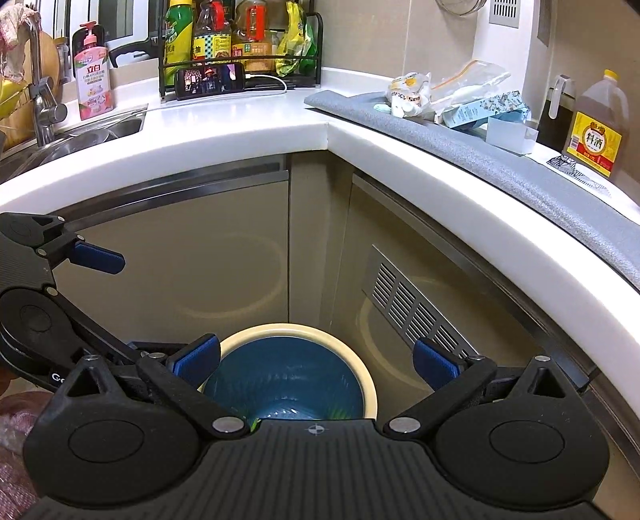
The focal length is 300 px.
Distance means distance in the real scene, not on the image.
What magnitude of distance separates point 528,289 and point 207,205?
0.359 metres

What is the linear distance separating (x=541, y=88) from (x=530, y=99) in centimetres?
7.0

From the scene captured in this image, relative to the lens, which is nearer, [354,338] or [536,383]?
[536,383]

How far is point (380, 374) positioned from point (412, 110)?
0.406 metres

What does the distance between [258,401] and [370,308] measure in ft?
1.235

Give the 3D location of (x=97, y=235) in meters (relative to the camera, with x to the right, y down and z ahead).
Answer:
(-0.278, -0.042, 0.296)

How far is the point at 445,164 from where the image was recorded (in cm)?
26.5

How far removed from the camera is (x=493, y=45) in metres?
0.453

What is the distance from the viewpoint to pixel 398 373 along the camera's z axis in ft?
1.353

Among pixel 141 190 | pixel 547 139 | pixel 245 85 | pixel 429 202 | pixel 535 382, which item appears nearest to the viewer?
pixel 535 382

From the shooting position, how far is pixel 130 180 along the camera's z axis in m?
0.275

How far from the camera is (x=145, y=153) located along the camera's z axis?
268mm

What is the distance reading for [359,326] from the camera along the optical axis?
19.02 inches

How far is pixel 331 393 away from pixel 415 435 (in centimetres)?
55.0

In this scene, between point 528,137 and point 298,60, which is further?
point 298,60

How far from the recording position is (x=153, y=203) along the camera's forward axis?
316mm

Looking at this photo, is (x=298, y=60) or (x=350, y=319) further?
(x=298, y=60)

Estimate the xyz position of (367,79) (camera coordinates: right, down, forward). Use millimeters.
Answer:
(108, -421, 561)

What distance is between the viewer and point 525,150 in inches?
13.73

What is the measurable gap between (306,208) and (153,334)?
0.325 metres

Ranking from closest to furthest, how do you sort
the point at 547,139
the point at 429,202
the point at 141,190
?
the point at 429,202 → the point at 141,190 → the point at 547,139

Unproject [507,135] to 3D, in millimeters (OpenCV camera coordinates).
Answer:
(279, -197, 345)

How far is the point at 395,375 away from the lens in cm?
42.0
